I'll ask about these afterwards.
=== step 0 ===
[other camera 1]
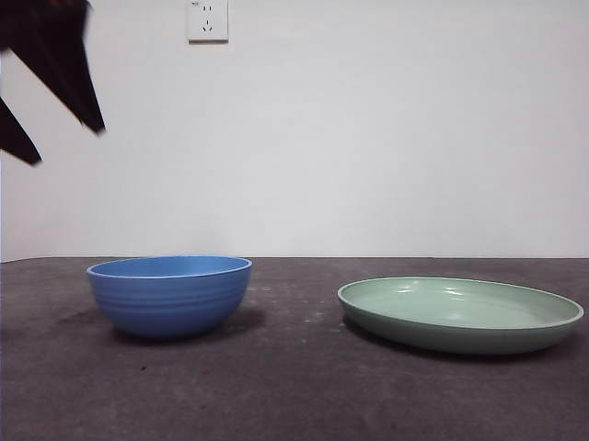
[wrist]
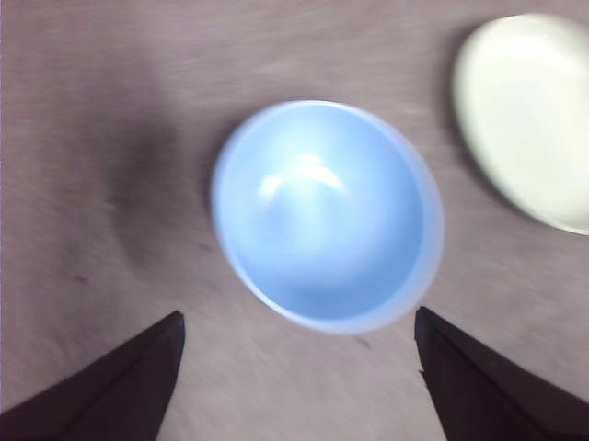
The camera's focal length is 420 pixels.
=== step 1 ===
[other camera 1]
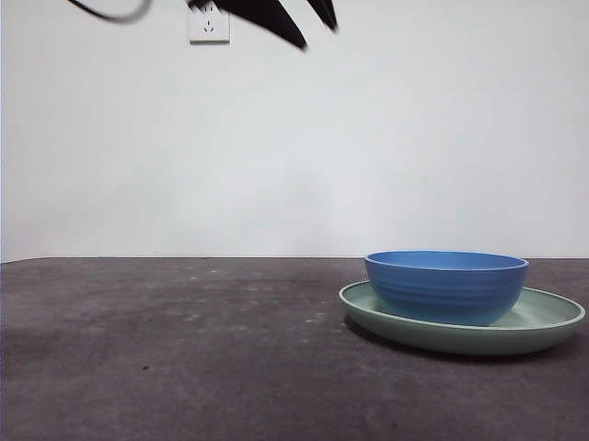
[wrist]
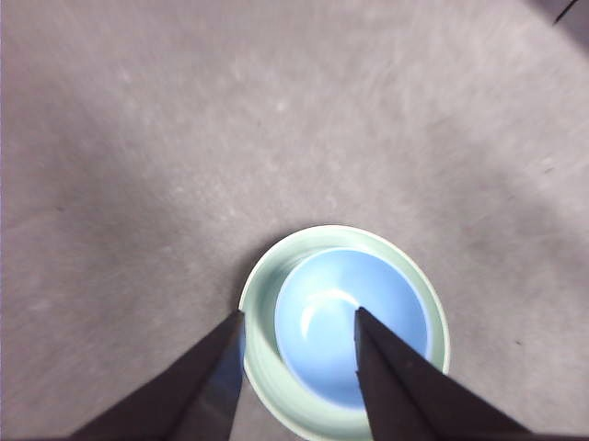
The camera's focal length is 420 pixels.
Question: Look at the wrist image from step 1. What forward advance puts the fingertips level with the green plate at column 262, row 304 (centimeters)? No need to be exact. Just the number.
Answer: 23

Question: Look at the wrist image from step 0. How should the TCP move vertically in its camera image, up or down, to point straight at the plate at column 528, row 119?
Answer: up

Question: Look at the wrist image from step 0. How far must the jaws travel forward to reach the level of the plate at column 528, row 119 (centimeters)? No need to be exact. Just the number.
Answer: 27

